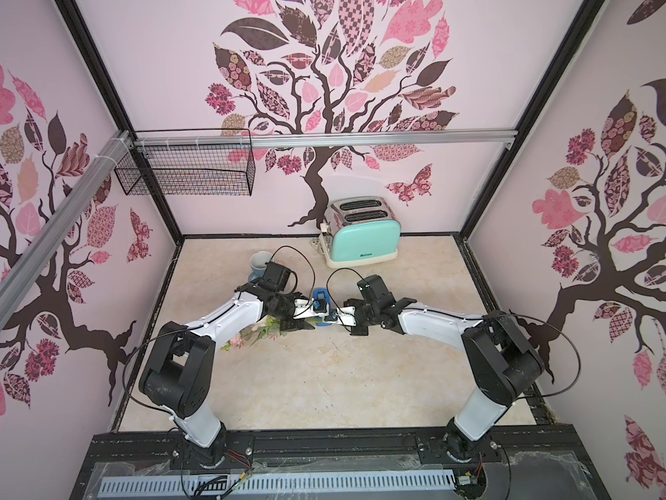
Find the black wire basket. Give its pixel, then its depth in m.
(141, 170), 0.980 m
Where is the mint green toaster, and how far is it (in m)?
(364, 231), 1.010 m
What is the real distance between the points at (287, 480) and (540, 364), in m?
0.598
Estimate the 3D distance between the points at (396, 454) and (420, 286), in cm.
54.5
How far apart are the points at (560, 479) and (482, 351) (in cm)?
56.7
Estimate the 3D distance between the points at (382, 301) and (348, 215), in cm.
40.4
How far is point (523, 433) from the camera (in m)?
0.789
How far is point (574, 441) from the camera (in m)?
0.771
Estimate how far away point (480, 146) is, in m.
1.013
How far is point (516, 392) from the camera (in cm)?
46.6
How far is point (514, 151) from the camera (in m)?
0.963
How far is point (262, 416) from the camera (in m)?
0.808
